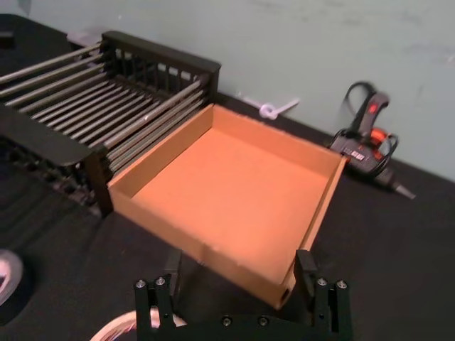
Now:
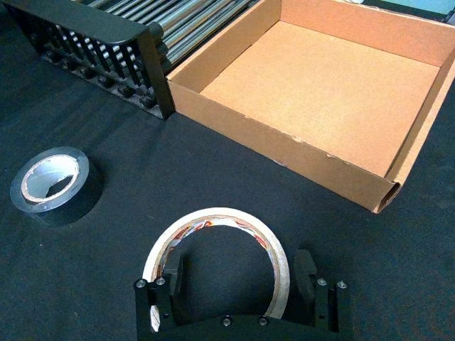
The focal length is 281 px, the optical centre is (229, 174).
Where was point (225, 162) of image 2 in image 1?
[155, 262]
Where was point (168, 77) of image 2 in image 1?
[108, 184]
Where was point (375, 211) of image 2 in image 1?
[277, 307]
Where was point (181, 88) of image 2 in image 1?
[120, 195]
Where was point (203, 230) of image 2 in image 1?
[130, 332]
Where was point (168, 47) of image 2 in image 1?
[112, 159]
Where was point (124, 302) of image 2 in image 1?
out of view
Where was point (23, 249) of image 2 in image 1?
out of view
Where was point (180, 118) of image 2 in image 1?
[117, 218]
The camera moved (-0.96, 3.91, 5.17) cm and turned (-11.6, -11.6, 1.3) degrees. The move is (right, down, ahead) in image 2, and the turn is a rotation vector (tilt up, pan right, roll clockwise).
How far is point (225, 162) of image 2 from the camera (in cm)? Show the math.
Match in image 1: (155, 262)
Lens distortion: small
Without the rotation = (155, 262) rotated by (11.6, 11.6, -1.3) degrees = (217, 202)
Parallax in y = 202 − 162 = 40 px
Pixels from centre = 202 − 174 = 28 px
Depth = (focal length × move down − pixels from centre × move ahead) ÷ parallax = (281 × 3.91 − 28 × 5.17) ÷ 40 = (1098.71 − 144.76) ÷ 40 = 953.95 ÷ 40 = 23.8 cm
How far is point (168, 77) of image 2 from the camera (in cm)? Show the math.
Match in image 1: (108, 184)
Lens distortion: small
Without the rotation = (108, 184) rotated by (11.6, 11.6, -1.3) degrees = (170, 130)
Parallax in y = 130 − 77 = 53 px
Pixels from centre = 130 − 174 = -44 px
Depth = (focal length × move down − pixels from centre × move ahead) ÷ parallax = (281 × 3.91 − (-44) × 5.17) ÷ 53 = (1098.71 − (-227.48)) ÷ 53 = 1326.19 ÷ 53 = 25.0 cm
